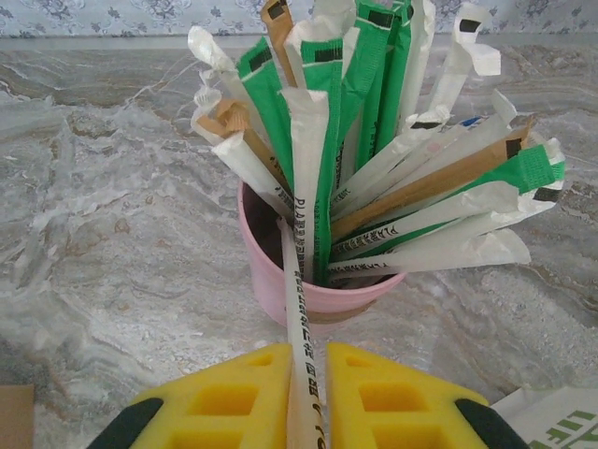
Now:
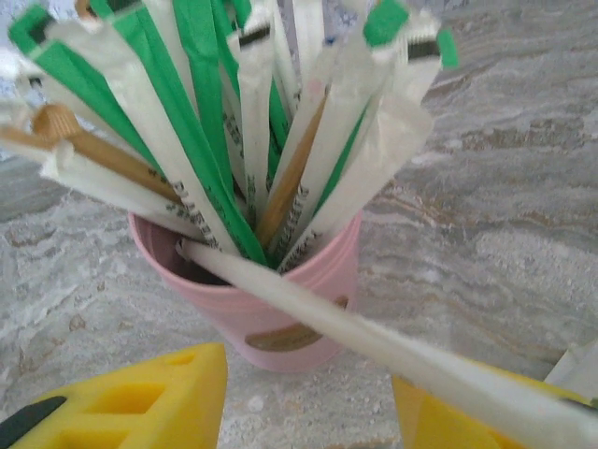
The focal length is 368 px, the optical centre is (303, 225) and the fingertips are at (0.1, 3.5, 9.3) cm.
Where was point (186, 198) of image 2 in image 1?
[301, 209]
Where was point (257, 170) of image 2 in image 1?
[356, 189]
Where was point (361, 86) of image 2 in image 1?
[490, 206]
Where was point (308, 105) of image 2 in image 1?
[422, 157]
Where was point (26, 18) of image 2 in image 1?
[253, 50]
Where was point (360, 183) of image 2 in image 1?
[445, 259]
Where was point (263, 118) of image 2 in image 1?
[389, 167]
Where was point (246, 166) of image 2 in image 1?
[350, 182]
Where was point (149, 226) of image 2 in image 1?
[251, 193]
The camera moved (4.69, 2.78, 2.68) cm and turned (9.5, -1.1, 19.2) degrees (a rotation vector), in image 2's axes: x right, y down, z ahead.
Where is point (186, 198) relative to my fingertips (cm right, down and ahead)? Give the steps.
Same point in image 1: (301, 209)
Lens distortion: small
With the camera's turn undone = (301, 209) rotated by (-9.5, 1.1, -19.2) degrees = (313, 269)
Disparity in x = 313 - 186 = 127 px
Pixels from centre = 313 - 303 = 10 px
Depth = (focal length × move right - pixels from centre × move ahead) / disparity = (368 × 4.69 - 10 × 2.68) / 127 = (1725.92 - 26.8) / 127 = 1699.12 / 127 = 13.4 cm
Right of the camera = (x - centre x) × depth / focal length = (186 - 303) × 13.4 / 368 = -4.3 cm
Down from the camera = (y - centre y) × depth / focal length = (198 - 225) × 13.4 / 368 = -1.0 cm
Offset = (right, down, depth) - fingertips = (-4.3, -1.0, 13.4) - (0.1, 3.5, 9.3) = (-4.4, -4.5, 4.1) cm
Between the fingers? no
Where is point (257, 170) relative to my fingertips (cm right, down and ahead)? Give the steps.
Same point in image 1: (356, 189)
Lens distortion: small
With the camera's turn undone = (356, 189) rotated by (-9.5, 1.1, -19.2) degrees = (358, 232)
Disparity in x = 358 - 257 = 101 px
Pixels from centre = 358 - 303 = 55 px
Depth = (focal length × move right - pixels from centre × move ahead) / disparity = (368 × 4.69 - 55 × 2.68) / 101 = (1725.92 - 147.4) / 101 = 1578.52 / 101 = 15.6 cm
Right of the camera = (x - centre x) × depth / focal length = (257 - 303) × 15.6 / 368 = -1.9 cm
Down from the camera = (y - centre y) × depth / focal length = (170 - 225) × 15.6 / 368 = -2.3 cm
Offset = (right, down, depth) - fingertips = (-1.9, -2.3, 15.6) - (0.1, 3.5, 9.3) = (-2.0, -5.8, 6.3) cm
Between the fingers? no
